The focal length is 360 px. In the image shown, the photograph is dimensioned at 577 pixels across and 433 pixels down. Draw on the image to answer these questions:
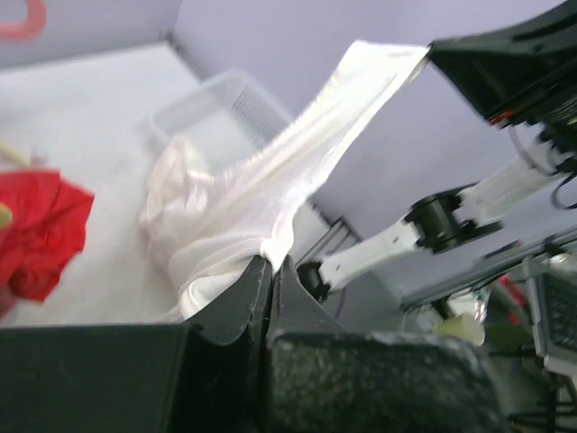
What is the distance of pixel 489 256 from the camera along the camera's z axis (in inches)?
30.96

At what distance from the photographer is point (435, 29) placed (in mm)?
685

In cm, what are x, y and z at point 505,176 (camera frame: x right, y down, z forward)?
(30.4, -6.1, 48.8)

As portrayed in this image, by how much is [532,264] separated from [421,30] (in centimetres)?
49.3

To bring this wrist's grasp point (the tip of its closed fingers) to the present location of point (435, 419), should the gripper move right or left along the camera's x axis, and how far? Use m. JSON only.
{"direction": "right", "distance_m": 0.017}

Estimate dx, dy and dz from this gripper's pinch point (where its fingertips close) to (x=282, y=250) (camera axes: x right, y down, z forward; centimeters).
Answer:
(0.3, -0.6, -1.2)

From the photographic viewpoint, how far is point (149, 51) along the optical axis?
953 millimetres

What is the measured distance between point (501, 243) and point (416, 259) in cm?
20.8

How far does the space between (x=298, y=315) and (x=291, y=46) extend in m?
0.904

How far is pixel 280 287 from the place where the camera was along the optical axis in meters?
0.102

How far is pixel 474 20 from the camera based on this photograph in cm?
64.5

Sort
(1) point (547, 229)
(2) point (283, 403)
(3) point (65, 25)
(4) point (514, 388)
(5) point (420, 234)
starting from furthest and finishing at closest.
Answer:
1. (4) point (514, 388)
2. (3) point (65, 25)
3. (1) point (547, 229)
4. (5) point (420, 234)
5. (2) point (283, 403)

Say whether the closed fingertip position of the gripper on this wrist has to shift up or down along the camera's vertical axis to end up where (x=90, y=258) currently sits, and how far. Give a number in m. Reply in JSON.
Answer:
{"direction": "down", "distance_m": 0.051}

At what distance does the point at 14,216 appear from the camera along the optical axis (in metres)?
0.503

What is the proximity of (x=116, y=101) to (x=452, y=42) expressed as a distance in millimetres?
761

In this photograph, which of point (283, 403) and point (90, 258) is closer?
point (283, 403)

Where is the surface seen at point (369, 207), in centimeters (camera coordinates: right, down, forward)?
(22.1, -3.4, 94.9)

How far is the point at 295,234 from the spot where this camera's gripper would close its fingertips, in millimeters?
759

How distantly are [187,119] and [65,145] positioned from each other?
0.276 meters

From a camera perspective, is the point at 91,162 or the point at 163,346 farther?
the point at 91,162

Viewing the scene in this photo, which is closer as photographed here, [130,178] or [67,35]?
[130,178]

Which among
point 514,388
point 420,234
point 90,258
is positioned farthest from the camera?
point 514,388

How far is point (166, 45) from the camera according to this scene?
3.286 feet

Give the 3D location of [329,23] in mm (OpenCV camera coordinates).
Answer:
(96, -443, 789)

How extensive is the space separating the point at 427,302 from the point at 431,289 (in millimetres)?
44

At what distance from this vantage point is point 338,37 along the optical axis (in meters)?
0.794

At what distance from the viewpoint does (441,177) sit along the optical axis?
801 mm
